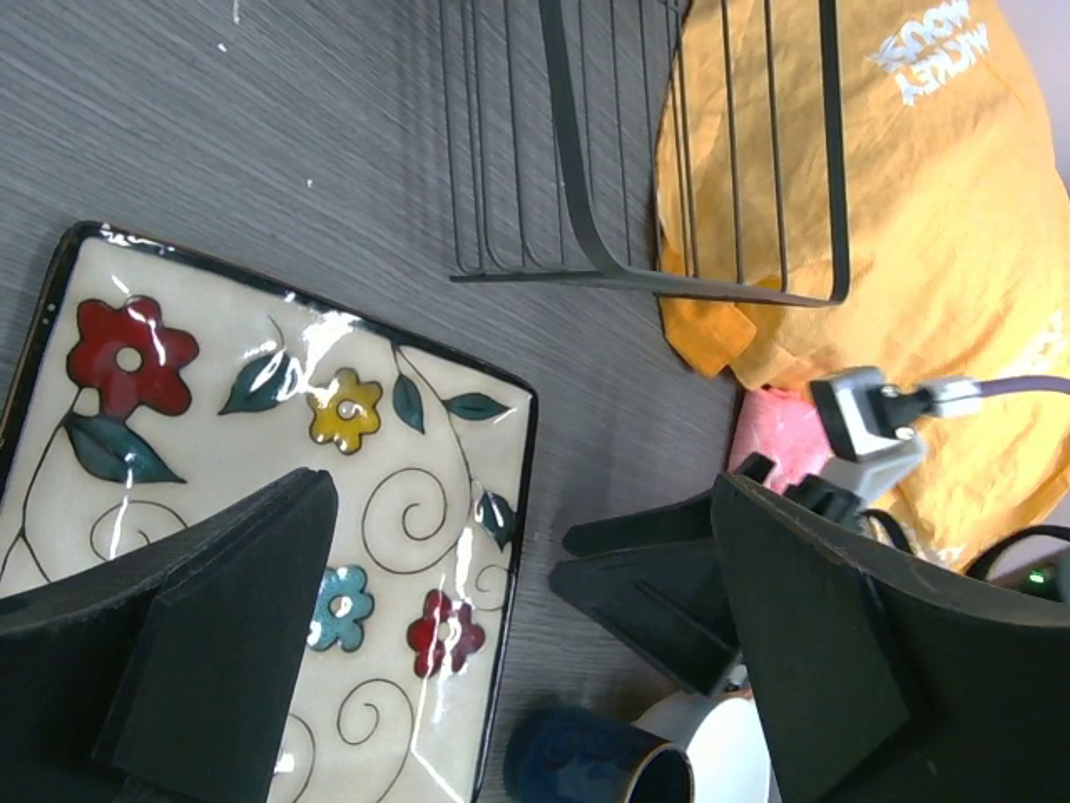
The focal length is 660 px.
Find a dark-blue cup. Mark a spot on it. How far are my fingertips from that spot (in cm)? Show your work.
Where the fingertips would meet: at (522, 485), depth ≈ 14.9 cm
Dark-blue cup: at (570, 753), depth ≈ 32.1 cm
Forward = object depth - fingertip depth = 32.1 - 14.9 = 17.2 cm
Right of the fingertips ≈ 2.0 cm
Down from the fingertips ≈ 15.3 cm
Straight-line distance = sqrt(forward^2 + right^2 + down^2) = sqrt(17.2^2 + 2.0^2 + 15.3^2) = 23.1 cm
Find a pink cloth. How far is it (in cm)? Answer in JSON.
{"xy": [778, 425], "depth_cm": 51.1}
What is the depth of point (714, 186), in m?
0.460
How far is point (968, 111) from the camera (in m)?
0.472
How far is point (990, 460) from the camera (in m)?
0.668
